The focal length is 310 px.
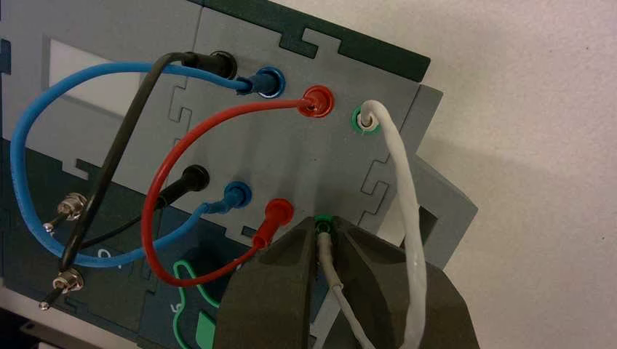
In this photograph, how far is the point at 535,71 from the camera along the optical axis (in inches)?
7.70

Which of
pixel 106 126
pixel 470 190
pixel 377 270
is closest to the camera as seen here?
pixel 377 270

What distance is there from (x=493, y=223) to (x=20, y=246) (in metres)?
0.320

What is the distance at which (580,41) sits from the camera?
187 mm

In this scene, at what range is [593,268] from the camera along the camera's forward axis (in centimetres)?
22.5

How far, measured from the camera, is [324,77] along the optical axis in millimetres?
134

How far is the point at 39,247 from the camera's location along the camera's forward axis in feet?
0.625

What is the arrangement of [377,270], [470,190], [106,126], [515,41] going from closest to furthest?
[377,270] → [106,126] → [515,41] → [470,190]

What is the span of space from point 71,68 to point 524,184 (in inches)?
11.18

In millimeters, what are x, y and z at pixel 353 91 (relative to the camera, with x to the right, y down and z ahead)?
(20, -35, 134)

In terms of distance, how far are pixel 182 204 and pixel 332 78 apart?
0.101 m

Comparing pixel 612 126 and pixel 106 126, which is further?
pixel 612 126

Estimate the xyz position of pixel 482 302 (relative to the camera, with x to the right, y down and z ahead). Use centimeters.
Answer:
(14.1, 10.5, 24.7)

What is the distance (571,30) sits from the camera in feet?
0.611

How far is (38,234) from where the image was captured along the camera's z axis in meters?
0.083

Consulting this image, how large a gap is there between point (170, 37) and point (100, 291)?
16.2cm

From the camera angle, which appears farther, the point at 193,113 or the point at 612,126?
the point at 612,126

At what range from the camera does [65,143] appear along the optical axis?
0.544 ft

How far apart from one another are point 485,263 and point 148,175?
0.244m

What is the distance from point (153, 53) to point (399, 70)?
0.112 meters

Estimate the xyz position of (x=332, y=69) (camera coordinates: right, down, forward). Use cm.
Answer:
(1.1, -4.4, 13.3)

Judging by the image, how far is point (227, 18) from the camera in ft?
0.438
